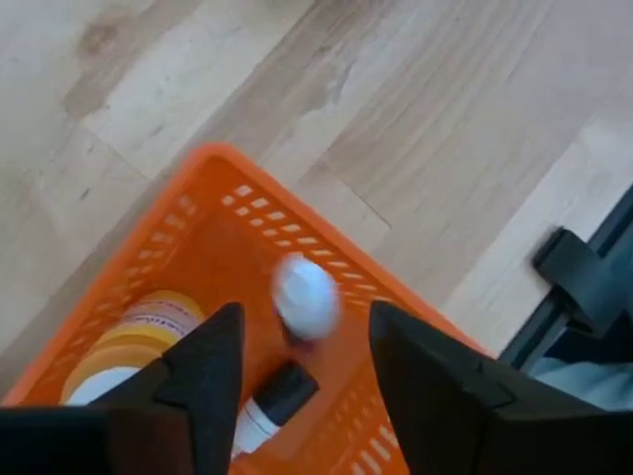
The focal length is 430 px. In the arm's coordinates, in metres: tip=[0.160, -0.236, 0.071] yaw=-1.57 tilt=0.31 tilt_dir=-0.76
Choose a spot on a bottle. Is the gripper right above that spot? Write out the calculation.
Bottle: at (272, 405)
Spot straight below the gripper: (251, 264)
Error right in the picture ~ 0.005 m
Error up in the picture ~ -0.054 m
Picture right, in the arm's axes = (cos(yaw), sin(yaw)) = (cos(-1.57), sin(-1.57)) = (0.001, -1.000)
Picture up, in the arm's axes = (-sin(yaw), cos(yaw)) = (1.000, 0.001)
Move = error right * picture right + error up * picture up = 0.005 * (0.001, -1.000) + (-0.054) * (1.000, 0.001) = (-0.054, -0.005) m
Goal = tip + move = (0.160, -0.236) + (-0.054, -0.005) = (0.106, -0.241) m
Length of the move = sqrt((-0.054)**2 + (-0.005)**2) = 0.054 m
Lined up (within 0.02 m)? 0.054 >= 0.02, so no
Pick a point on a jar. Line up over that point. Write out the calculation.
Jar: at (145, 329)
Spot straight below the gripper: (251, 264)
Error right in the picture ~ -0.041 m
Error up in the picture ~ -0.010 m
Picture right, in the arm's axes = (cos(yaw), sin(yaw)) = (cos(-1.57), sin(-1.57)) = (0.001, -1.000)
Picture up, in the arm's axes = (-sin(yaw), cos(yaw)) = (1.000, 0.001)
Move = error right * picture right + error up * picture up = -0.041 * (0.001, -1.000) + (-0.010) * (1.000, 0.001) = (-0.010, 0.041) m
Goal = tip + move = (0.160, -0.236) + (-0.010, 0.041) = (0.150, -0.195) m
Length of the move = sqrt((-0.010)**2 + 0.041**2) = 0.042 m
Lined up already (within 0.02 m)? 0.042 >= 0.02, so no
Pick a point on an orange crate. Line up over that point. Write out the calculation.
Orange crate: at (222, 217)
Spot straight below the gripper: (251, 264)
Error right in the picture ~ -0.012 m
Error up in the picture ~ 0.021 m
Picture right, in the arm's axes = (cos(yaw), sin(yaw)) = (cos(-1.57), sin(-1.57)) = (0.001, -1.000)
Picture up, in the arm's axes = (-sin(yaw), cos(yaw)) = (1.000, 0.001)
Move = error right * picture right + error up * picture up = -0.012 * (0.001, -1.000) + 0.021 * (1.000, 0.001) = (0.021, 0.012) m
Goal = tip + move = (0.160, -0.236) + (0.021, 0.012) = (0.181, -0.224) m
Length of the move = sqrt(0.021**2 + 0.012**2) = 0.024 m
Lined up already (within 0.02 m)? 0.024 >= 0.02, so no
